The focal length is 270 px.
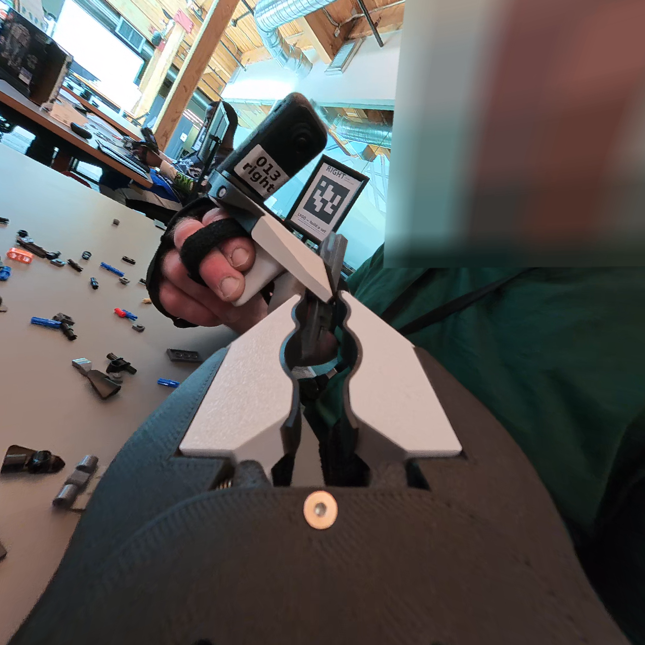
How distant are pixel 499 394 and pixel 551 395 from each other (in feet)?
0.125

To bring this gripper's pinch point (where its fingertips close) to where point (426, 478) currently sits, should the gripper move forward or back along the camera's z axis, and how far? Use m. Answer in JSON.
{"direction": "back", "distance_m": 0.094}

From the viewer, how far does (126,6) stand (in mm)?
4234

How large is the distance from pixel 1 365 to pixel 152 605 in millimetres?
208

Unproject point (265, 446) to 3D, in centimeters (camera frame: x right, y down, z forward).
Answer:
(-1.4, 3.1, 6.7)

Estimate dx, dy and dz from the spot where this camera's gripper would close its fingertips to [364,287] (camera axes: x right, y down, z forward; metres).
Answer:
(0.064, -0.037, 0.254)

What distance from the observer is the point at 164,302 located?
20.3 cm

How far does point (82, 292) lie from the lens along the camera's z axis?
0.257 metres

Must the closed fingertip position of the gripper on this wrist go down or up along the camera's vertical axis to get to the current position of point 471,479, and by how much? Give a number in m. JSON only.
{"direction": "down", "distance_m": 0.049}

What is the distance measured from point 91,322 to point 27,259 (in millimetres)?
86

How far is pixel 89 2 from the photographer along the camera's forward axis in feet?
12.760

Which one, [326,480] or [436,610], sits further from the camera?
[326,480]

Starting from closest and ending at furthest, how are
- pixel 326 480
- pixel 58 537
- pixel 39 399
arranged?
pixel 58 537, pixel 39 399, pixel 326 480

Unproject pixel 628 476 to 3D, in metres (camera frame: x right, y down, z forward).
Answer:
(0.229, 0.115, 0.203)

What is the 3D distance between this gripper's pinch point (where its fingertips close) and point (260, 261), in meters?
0.047

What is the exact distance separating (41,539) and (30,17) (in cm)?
230.0

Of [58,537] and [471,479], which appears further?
[58,537]

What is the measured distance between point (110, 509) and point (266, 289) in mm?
168

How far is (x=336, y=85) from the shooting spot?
3.447m

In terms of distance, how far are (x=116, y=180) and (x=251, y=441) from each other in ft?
6.779

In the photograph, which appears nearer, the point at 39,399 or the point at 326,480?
the point at 39,399

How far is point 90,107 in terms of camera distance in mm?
1883

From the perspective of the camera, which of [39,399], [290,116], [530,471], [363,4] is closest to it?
[530,471]

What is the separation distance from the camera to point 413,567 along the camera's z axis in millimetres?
43

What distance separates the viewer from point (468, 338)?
285 millimetres

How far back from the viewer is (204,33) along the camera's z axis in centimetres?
287.1

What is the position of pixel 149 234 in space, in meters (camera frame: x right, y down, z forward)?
(-0.317, -0.161, 0.497)
